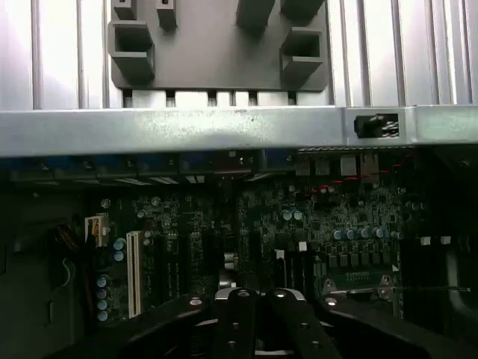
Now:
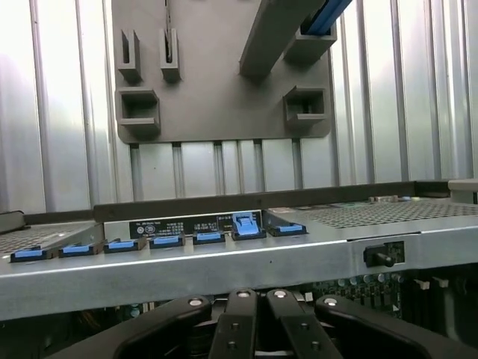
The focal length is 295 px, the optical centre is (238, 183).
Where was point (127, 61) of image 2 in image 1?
[123, 1]
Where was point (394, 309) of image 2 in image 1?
[394, 269]
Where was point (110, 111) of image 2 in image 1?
[104, 57]
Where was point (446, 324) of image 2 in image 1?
[448, 288]
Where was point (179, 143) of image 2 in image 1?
[173, 91]
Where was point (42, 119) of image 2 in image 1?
[35, 60]
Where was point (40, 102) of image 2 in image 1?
[34, 44]
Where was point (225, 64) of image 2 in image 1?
[221, 15]
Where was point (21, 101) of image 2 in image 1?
[15, 42]
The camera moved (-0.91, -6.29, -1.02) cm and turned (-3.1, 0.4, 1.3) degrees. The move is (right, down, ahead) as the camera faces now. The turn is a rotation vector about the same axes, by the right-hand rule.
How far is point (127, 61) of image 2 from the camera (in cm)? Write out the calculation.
In image 1: (123, 1)
Lens distortion: small
Corrected for the turn = (123, 1) rotated by (3.1, -0.4, -1.3) degrees = (112, -20)
Parallax in y = -20 − 61 = -81 px
Pixels from centre = -20 − 183 = -203 px
Depth = (focal length × move down − pixels from centre × move ahead) ÷ parallax = (295 × (-6.29) − (-203) × (-1.02)) ÷ (-81) = (-1855.55 − 207.06) ÷ (-81) = -2062.61 ÷ (-81) = 25.5 cm
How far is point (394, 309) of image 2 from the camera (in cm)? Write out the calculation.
In image 1: (394, 269)
Lens distortion: small
Corrected for the turn = (394, 269) rotated by (3.1, -0.4, -1.3) degrees = (391, 248)
Parallax in y = 248 − 309 = -61 px
Pixels from centre = 248 − 183 = 65 px
Depth = (focal length × move down − pixels from centre × move ahead) ÷ parallax = (295 × (-6.29) − 65 × (-1.02)) ÷ (-61) = (-1855.55 − (-66.3)) ÷ (-61) = -1789.25 ÷ (-61) = 29.3 cm
